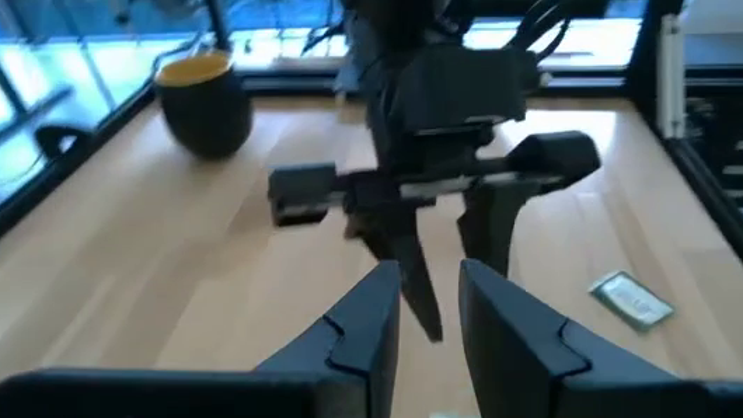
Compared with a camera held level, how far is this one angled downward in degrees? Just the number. 39
